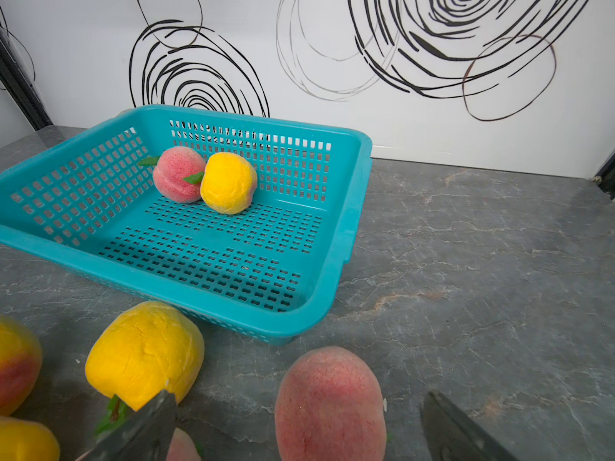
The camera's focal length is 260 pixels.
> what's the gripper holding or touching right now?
nothing that i can see
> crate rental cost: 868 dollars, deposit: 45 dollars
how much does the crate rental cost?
868 dollars
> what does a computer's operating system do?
it manages the hardware and lets other programs run.
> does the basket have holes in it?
yes, its sides and bottom are full of small holes.
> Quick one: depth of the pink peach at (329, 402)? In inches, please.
6.1
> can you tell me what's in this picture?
a teal plastic basket with two fake-looking fruits in it sits on a gray marbled surface, with more pink and yellow fruits in front and a white wall with black swirls behind.
